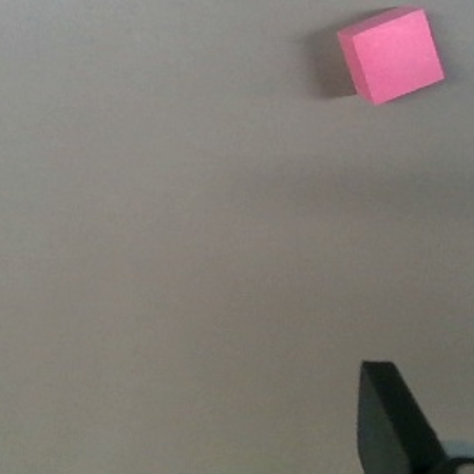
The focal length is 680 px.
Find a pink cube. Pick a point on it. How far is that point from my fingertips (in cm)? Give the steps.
Where the fingertips would meet: at (160, 398), depth ≈ 16.4 cm
Pink cube: at (390, 51), depth ≈ 53.1 cm
Ahead = object depth − fingertip depth = 53.1 − 16.4 = 36.7 cm
Right of the fingertips ≈ 15.7 cm
Down from the fingertips ≈ -13.3 cm
Distance = √(ahead² + right² + down²) = √(36.7² + 15.7² + (-13.3)²) = 42.1 cm
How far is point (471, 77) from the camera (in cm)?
59.5
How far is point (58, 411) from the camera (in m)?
0.671
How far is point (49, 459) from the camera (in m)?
0.683
